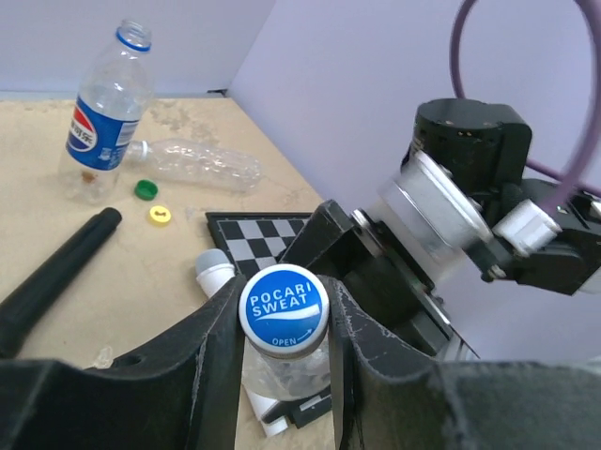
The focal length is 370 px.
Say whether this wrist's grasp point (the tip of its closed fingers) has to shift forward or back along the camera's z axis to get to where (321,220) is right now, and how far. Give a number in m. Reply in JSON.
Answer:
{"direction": "forward", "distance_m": 0.057}

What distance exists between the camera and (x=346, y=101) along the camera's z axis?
29.20 inches

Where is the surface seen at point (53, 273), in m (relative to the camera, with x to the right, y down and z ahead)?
(-0.248, 0.045, 0.355)

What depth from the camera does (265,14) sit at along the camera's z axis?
29.84 inches

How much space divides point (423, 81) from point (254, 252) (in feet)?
1.422

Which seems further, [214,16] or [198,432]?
[214,16]

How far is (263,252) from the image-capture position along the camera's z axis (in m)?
0.562

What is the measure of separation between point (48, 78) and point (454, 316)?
838 mm

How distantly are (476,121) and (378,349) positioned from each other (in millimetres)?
182

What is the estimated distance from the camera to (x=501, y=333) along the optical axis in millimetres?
726

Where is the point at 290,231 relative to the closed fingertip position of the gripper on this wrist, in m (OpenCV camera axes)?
(-0.019, -0.019, 0.486)

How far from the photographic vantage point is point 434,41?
630 mm

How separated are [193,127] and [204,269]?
0.351m

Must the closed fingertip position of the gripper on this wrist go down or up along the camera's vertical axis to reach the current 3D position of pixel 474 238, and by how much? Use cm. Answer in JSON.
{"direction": "up", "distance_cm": 2.0}

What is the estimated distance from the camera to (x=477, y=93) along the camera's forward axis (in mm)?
619

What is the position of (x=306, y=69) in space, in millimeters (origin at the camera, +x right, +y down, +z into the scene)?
(0, -333, 766)

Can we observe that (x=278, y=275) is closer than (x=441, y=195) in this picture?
Yes

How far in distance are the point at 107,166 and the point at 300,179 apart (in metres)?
0.441

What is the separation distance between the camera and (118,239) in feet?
1.494

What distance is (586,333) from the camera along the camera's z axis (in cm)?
64.9

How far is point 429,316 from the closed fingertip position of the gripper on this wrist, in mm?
91

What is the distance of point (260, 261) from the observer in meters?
0.547

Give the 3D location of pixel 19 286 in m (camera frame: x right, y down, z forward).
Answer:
(-0.264, 0.054, 0.333)

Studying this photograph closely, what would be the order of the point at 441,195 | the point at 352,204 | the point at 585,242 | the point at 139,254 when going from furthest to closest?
the point at 352,204 > the point at 139,254 > the point at 585,242 > the point at 441,195

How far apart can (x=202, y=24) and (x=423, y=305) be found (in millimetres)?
674

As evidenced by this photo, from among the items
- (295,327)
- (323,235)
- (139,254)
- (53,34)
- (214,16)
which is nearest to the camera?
(295,327)

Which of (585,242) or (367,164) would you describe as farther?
(367,164)
